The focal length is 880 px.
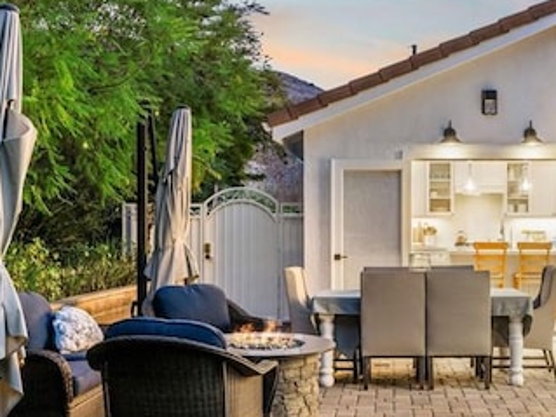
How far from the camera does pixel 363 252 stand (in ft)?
33.3

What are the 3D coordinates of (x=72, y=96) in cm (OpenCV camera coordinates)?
(-199, -109, 894)

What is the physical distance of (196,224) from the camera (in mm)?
11743

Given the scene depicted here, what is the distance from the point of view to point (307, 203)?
1027 centimetres

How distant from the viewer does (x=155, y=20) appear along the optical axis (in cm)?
1168

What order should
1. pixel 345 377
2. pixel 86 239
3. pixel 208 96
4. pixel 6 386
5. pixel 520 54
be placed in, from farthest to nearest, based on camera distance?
pixel 208 96, pixel 86 239, pixel 520 54, pixel 345 377, pixel 6 386

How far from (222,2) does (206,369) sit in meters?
19.0

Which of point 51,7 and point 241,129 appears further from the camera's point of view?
point 241,129

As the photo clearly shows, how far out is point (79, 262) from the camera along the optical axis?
35.6ft

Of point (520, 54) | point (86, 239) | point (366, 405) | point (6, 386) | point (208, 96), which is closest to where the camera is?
point (6, 386)

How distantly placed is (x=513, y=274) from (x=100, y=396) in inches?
345

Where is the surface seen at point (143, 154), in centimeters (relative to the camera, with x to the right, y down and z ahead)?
(-119, -48, 810)

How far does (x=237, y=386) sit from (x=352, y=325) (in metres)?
3.52

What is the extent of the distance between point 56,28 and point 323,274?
3.94 metres

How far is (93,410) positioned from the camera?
19.7 feet

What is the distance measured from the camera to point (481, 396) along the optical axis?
7.06 metres

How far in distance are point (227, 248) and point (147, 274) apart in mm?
3609

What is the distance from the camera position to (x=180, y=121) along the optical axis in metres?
8.29

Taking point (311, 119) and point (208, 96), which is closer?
point (311, 119)

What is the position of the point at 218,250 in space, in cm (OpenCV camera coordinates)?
(-77, 55, 1176)

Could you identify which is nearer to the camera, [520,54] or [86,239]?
[520,54]

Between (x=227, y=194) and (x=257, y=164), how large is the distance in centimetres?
1357

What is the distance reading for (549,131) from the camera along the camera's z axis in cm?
1014
